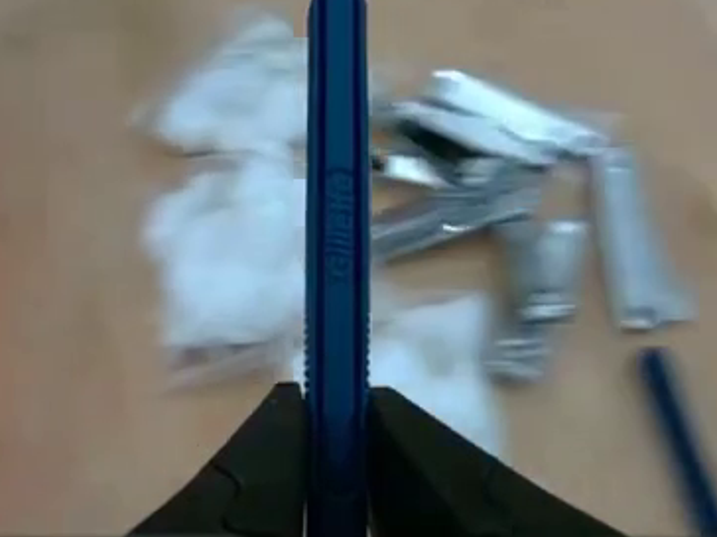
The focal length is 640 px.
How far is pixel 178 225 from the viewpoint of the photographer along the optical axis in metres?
0.257

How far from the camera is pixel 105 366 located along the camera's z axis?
25.0 cm

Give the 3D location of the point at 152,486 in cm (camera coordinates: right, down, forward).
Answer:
(-7.7, 8.2, 22.8)

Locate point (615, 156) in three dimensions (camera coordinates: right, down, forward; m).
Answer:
(0.105, -0.046, 0.285)

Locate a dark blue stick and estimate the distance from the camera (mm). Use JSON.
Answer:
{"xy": [335, 238], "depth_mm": 98}

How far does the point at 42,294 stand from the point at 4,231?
0.137 feet

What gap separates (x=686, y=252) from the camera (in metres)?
0.274

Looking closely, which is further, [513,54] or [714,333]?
[513,54]

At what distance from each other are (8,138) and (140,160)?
7.5 centimetres

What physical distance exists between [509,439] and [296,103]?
16.4 centimetres

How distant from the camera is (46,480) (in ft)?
0.748

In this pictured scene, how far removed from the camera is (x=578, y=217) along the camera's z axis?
28.0 cm

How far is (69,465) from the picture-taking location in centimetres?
23.1

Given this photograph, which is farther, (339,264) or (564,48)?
(564,48)

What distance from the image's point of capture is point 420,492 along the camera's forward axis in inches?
2.83

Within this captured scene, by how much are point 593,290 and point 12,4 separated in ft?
1.135

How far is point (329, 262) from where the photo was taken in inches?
3.84

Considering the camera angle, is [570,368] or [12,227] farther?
[12,227]
